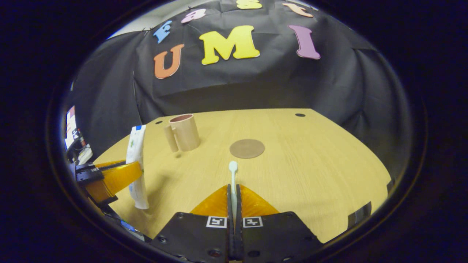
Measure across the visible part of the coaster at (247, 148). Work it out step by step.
Physical size ≈ 9.7 cm
Opposite edges: (229, 148), (264, 148)
Size in pixels = 264 − 229 = 35 px
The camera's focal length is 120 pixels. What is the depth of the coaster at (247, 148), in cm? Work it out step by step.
Distance = focal length × physical size ÷ size in pixels = 120 × 9.7 ÷ 35 = 33.3 cm
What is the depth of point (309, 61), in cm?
42.4
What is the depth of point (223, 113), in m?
0.70
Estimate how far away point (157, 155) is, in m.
0.31
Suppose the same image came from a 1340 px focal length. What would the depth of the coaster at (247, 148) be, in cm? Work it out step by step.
Distance = focal length × physical size ÷ size in pixels = 1340 × 9.7 ÷ 35 = 371.4 cm
